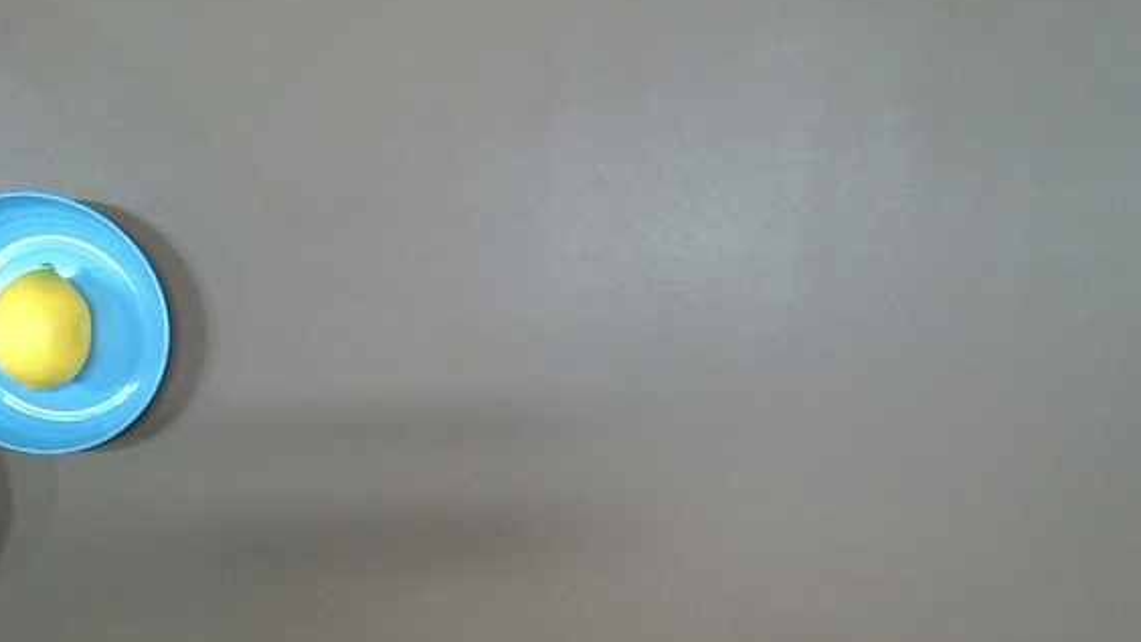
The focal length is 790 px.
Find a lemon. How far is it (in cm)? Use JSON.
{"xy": [39, 316], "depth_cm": 55.6}
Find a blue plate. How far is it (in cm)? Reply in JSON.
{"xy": [3, 235], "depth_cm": 59.3}
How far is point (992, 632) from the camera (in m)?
0.660
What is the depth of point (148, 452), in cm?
63.0
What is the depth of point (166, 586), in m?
0.646
